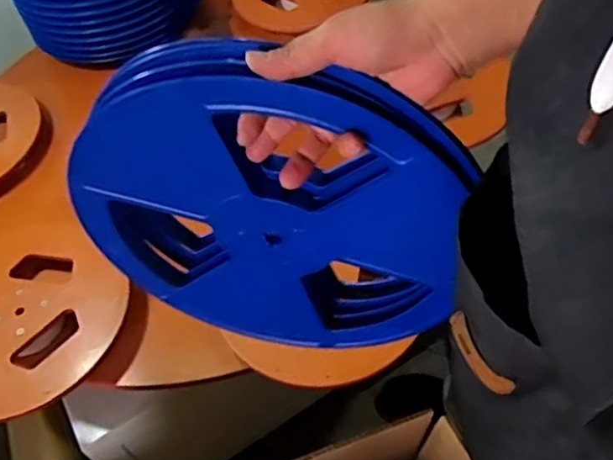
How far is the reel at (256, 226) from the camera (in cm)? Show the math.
Endpoints: (68, 181), (480, 181)
Physical size ≈ 32.4 cm
Apparent size = 480 - 68 = 412 px
Focal length ≈ 640 px
Distance = focal length × physical size / apparent size = 640 × 32.4 / 412 = 50.3 cm
